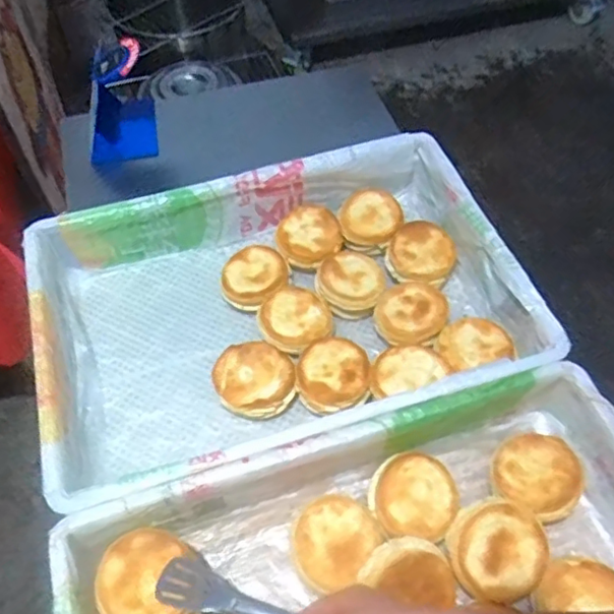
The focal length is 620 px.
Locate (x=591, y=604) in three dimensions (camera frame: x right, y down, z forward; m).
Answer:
(0.286, 0.299, 0.621)

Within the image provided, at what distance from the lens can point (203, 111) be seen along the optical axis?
1.135 metres

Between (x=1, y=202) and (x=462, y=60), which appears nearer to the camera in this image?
(x=1, y=202)

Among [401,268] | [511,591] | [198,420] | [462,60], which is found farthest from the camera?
[462,60]

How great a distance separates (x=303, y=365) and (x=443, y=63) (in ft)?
7.180

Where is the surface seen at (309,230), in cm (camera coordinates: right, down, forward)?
(0.4, -11.5, 92.5)

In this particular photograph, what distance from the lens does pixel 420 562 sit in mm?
625

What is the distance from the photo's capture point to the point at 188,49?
2.022 metres

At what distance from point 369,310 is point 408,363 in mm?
101

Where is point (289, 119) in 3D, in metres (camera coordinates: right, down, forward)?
(-0.033, -0.348, 1.146)

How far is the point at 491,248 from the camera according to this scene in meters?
0.816

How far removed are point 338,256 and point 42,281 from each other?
15.83 inches

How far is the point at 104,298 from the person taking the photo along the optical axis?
905mm

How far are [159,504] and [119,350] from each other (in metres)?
0.292

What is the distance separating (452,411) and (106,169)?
2.427 ft

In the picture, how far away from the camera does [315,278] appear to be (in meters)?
0.887

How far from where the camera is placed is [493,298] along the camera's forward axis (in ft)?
2.712

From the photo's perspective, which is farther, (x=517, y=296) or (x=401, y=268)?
(x=401, y=268)

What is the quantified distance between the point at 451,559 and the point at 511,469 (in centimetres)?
13.6

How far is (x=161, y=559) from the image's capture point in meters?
0.612

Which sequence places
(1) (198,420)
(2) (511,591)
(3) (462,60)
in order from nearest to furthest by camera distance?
(2) (511,591) → (1) (198,420) → (3) (462,60)

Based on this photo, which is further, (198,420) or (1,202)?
(1,202)

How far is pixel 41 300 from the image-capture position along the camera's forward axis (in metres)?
0.749
